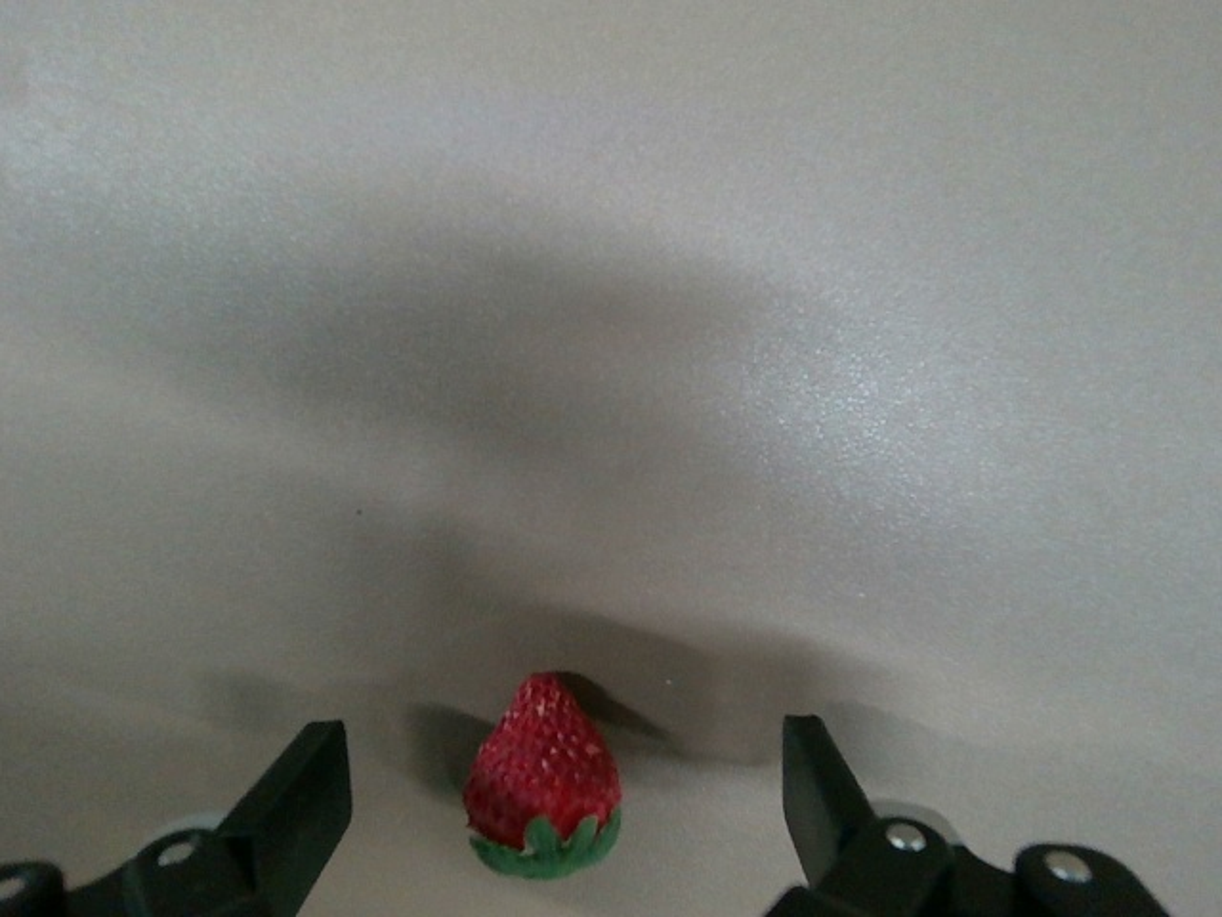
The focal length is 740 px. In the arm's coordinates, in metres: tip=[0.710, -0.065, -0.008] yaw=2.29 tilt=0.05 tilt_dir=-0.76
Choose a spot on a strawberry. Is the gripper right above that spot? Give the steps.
Strawberry: at (541, 797)
Spot straight below the gripper: (567, 730)
Error right in the image ≈ -0.002 m
Error up in the image ≈ 0.001 m
Image right, in the arm's axes = (cos(yaw), sin(yaw)) = (cos(2.29), sin(2.29)) = (-0.659, 0.752)
Image up, in the arm's axes = (-sin(yaw), cos(yaw)) = (-0.752, -0.659)
Move = error right × image right + error up × image up = -0.002 × (-0.659, 0.752) + 0.001 × (-0.752, -0.659) = (0.001, -0.002) m
New position = tip + move = (0.710, -0.065) + (0.001, -0.002) = (0.711, -0.067) m
Length of the move = √(0.001² + (-0.002)²) = 0.002 m
Lined up (within 0.02 m)? 0.002 < 0.02, so yes
